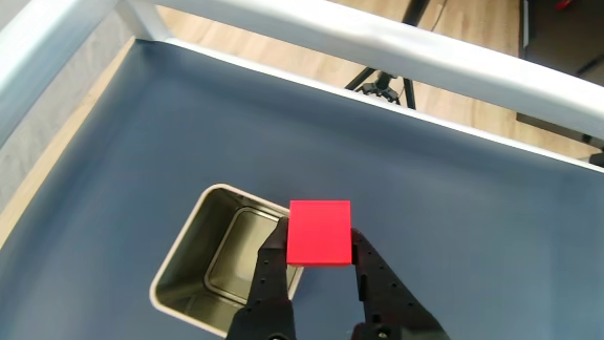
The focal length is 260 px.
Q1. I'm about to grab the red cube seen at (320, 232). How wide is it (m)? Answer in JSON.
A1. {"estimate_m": 0.03}

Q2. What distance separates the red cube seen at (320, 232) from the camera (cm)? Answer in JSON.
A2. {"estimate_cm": 13}

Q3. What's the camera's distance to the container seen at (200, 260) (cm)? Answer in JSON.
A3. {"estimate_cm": 21}

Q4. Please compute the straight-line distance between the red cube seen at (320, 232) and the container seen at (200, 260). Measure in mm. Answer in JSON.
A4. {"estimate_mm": 137}

